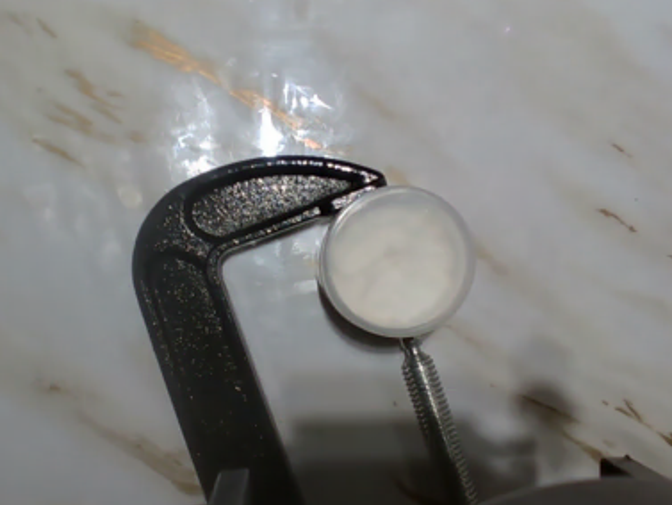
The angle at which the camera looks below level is 86 deg.
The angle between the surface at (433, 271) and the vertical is 83 deg.
